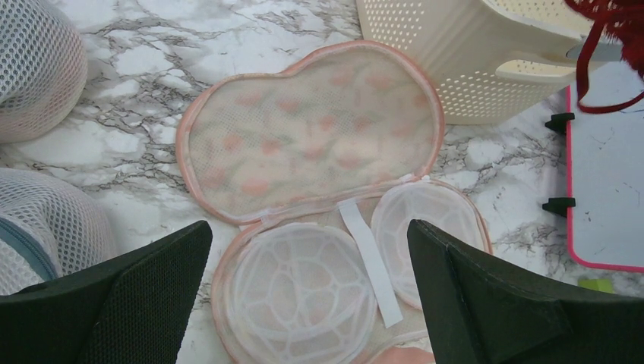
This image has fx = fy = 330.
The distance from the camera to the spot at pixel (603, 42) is 30.9cm.
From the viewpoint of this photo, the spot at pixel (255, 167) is 37.1cm away.
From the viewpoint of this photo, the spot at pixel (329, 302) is 33.9cm away.
